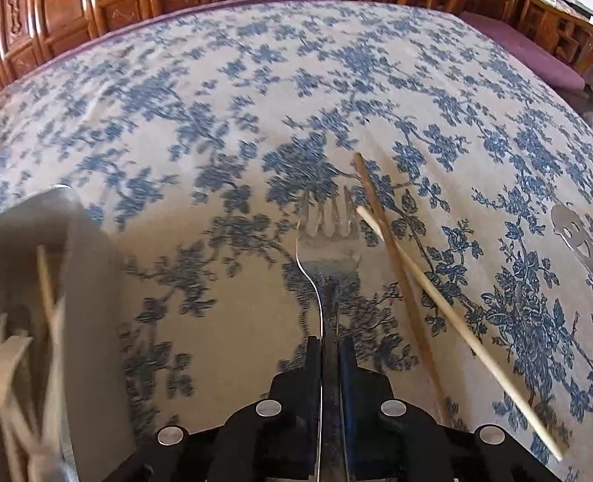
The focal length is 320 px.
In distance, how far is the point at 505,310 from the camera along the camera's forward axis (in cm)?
14.8

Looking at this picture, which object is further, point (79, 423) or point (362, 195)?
point (362, 195)

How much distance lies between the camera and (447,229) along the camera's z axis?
0.18 metres

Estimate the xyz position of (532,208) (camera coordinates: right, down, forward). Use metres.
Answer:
(0.177, -0.029, 0.192)

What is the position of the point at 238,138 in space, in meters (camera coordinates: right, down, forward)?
(-0.044, -0.077, 0.227)

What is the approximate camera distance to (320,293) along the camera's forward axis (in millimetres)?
156

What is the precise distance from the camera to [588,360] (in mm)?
125

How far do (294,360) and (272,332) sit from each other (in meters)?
0.02

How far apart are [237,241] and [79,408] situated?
119 mm

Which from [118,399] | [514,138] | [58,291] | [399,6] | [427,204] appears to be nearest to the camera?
[118,399]

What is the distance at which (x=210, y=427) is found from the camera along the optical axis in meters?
0.12

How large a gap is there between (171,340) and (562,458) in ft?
0.74

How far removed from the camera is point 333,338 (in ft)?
0.47

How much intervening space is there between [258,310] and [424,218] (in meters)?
0.11

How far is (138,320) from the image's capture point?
5.99 inches

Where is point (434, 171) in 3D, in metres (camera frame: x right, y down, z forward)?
(0.097, -0.051, 0.207)

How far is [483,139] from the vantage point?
0.23 m

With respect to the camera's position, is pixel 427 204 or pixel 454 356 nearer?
pixel 454 356

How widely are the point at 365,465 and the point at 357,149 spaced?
20.0 centimetres

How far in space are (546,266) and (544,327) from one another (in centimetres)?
4.7

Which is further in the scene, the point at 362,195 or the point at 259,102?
the point at 259,102

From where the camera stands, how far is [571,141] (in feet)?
0.83

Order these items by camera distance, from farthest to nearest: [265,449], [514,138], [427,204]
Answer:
[514,138], [427,204], [265,449]
